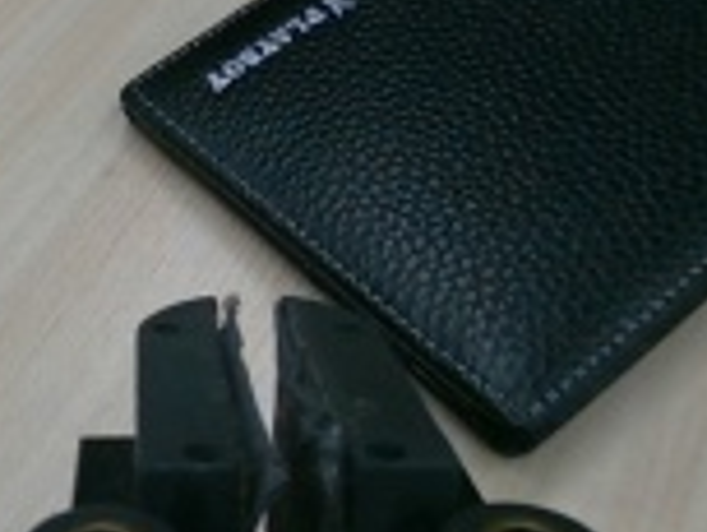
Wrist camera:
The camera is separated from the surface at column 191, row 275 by 0.173 meters.
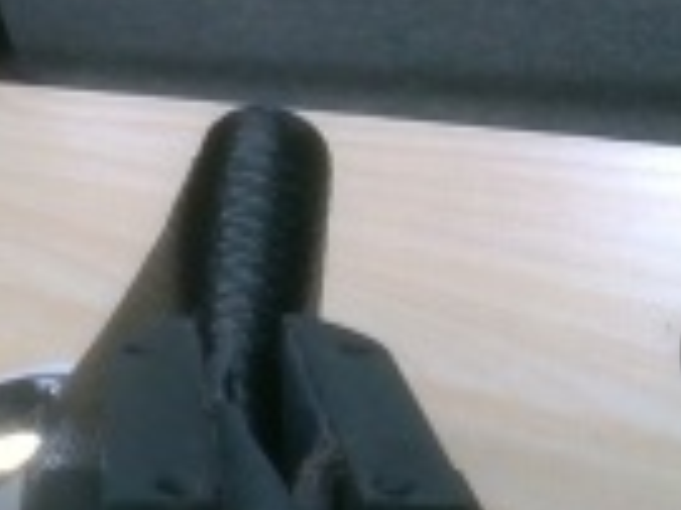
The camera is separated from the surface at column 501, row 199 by 0.409 meters.
